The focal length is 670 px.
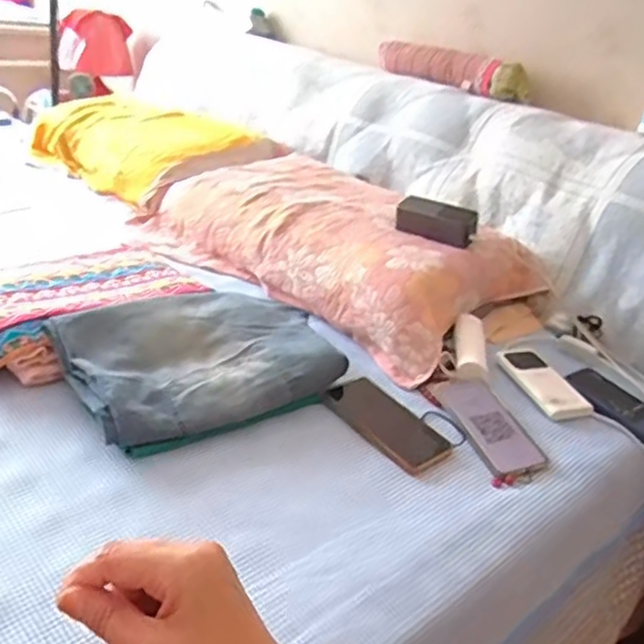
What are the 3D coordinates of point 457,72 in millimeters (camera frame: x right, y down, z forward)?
(297, -545, 1459)

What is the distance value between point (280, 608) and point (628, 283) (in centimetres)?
79.0

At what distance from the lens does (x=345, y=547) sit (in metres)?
0.652

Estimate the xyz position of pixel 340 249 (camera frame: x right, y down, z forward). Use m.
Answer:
(0.029, -0.114, 1.058)

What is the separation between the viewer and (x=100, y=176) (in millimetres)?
1477

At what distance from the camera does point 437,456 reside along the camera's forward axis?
2.628 feet

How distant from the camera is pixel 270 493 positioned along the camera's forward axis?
0.697 m

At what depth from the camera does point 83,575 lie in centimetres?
33.8

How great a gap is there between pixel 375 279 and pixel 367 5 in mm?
973

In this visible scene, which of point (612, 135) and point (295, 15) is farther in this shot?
point (295, 15)

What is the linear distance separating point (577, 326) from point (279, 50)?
1.214 m

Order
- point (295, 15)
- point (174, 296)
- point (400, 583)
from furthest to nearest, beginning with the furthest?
point (295, 15), point (174, 296), point (400, 583)

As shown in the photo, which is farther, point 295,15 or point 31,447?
point 295,15

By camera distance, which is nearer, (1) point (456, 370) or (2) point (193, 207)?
(1) point (456, 370)

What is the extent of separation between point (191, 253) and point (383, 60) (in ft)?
2.446

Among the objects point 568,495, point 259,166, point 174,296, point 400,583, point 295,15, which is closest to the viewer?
point 400,583

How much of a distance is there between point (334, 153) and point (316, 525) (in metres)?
1.034

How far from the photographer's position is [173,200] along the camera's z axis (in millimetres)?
1317

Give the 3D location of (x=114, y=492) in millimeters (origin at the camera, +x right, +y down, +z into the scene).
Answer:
(-210, 172, 675)

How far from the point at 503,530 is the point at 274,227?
0.640 metres

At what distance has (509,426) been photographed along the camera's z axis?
0.854m

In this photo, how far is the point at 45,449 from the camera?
2.366ft

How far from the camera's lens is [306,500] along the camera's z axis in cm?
69.8
